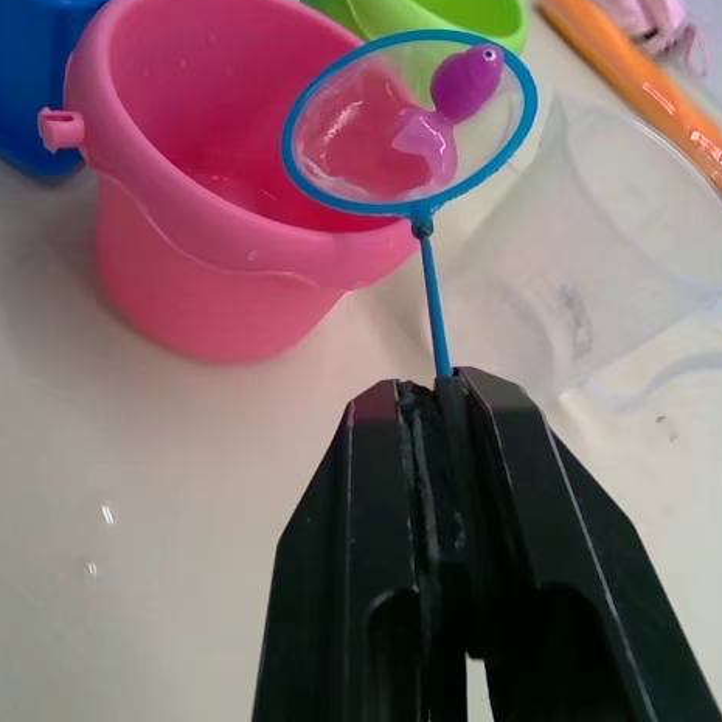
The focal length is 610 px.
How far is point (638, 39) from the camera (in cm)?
61.8
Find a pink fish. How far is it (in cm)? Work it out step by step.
Pixel: (468, 79)
Opposite edges: (422, 156), (476, 45)
Apparent span = √((476 - 422)² + (156 - 45)²) = 123 px
Actual span ≈ 3.4 cm
Depth = focal length · actual span / apparent span = 610 · 3.4 / 123 = 16.9 cm
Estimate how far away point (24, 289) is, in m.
0.202
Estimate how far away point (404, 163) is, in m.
0.175
